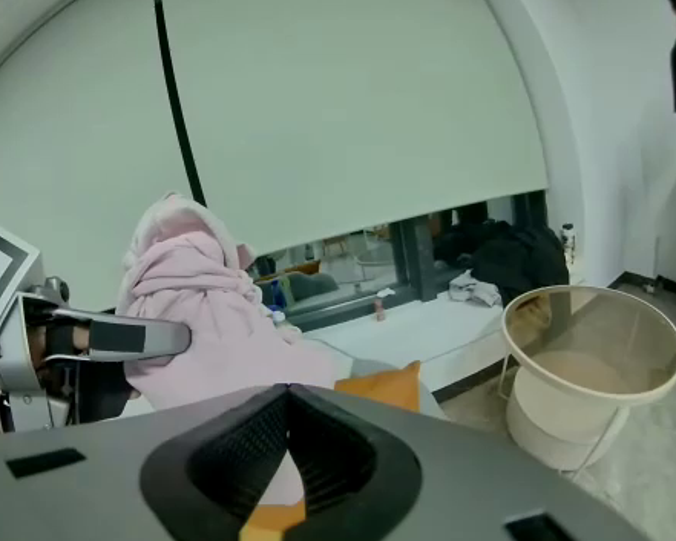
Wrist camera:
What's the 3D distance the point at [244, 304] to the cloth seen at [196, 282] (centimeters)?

Looks like 4.7 cm.

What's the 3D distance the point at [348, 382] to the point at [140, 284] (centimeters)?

Looks like 40.9 cm.

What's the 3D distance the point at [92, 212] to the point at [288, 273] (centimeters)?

Looks like 104.0 cm.

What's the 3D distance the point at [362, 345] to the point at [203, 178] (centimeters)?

Looks like 82.8 cm.

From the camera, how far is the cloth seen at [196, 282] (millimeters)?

Roughly 178 mm from the viewpoint.

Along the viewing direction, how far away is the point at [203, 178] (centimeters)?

Estimated at 67.2 cm.

